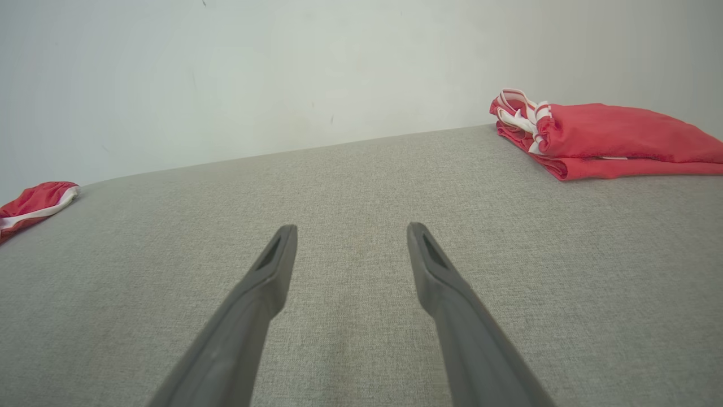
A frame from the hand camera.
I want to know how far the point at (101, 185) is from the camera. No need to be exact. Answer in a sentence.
From the lens, the point at (101, 185) is about 19 inches away.
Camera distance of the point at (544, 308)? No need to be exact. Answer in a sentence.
The camera sees the point at (544, 308) at a depth of 6 inches.
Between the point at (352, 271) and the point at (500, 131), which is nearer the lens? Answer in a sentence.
Between the point at (500, 131) and the point at (352, 271), the one closer to the camera is the point at (352, 271).
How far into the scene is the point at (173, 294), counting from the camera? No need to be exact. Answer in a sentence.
Along the camera's viewing axis, the point at (173, 294) is 9 inches out.
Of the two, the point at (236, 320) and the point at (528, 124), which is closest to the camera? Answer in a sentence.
In this photo, of the point at (236, 320) and the point at (528, 124), the one closer to the camera is the point at (236, 320).
